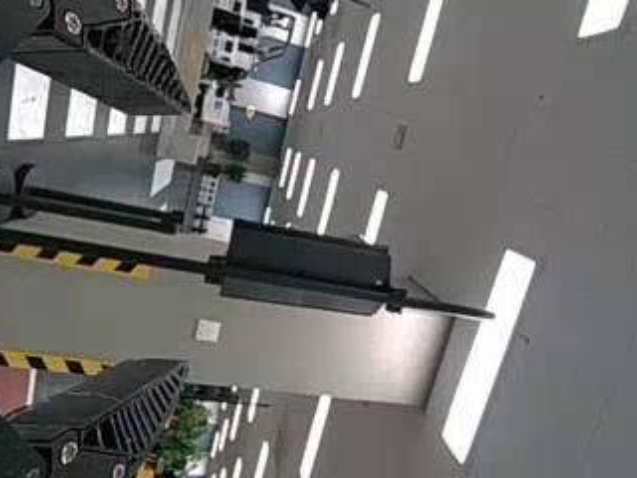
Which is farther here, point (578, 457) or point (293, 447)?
point (293, 447)

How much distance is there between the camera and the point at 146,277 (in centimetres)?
230.8

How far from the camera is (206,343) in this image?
2459mm

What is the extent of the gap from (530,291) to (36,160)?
2.774 meters

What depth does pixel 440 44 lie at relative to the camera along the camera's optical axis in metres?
3.768

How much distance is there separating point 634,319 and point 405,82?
11.382ft

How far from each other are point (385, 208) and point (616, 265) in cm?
272.7

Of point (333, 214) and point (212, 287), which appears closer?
point (212, 287)

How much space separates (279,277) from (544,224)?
1.387m

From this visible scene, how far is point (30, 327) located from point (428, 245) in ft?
8.360

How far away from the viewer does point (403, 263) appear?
12.035ft

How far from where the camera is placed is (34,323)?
2.267 m

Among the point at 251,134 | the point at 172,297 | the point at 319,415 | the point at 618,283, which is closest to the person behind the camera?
the point at 618,283

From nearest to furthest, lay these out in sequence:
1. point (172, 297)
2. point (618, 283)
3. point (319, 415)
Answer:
point (618, 283)
point (172, 297)
point (319, 415)

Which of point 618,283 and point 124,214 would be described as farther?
point 124,214

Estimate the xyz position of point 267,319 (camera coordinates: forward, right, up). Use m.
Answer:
(2.497, -0.285, -0.463)

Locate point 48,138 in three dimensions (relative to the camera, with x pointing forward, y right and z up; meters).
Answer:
(2.589, -1.559, 0.584)

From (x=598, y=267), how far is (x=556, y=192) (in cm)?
48.2

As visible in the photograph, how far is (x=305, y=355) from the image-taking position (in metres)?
2.595

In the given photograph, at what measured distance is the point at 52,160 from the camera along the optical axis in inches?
106.98

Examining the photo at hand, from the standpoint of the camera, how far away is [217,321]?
244.4 cm

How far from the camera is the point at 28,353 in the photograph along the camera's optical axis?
7.551ft

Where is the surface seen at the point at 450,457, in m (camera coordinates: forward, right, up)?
(2.505, 0.788, -1.299)
